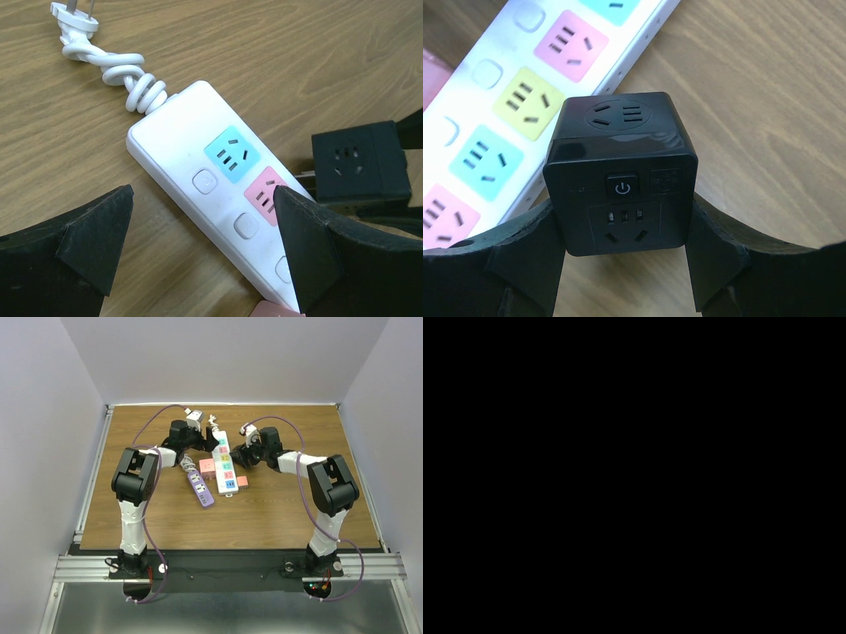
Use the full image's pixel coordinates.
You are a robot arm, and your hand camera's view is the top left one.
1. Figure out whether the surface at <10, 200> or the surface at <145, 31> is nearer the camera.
The surface at <10, 200>
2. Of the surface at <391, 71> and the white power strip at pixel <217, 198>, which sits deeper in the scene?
The surface at <391, 71>
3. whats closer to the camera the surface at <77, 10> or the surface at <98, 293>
The surface at <98, 293>
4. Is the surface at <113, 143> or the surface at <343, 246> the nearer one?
The surface at <343, 246>
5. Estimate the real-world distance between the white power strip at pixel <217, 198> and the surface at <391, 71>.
~32.8 cm
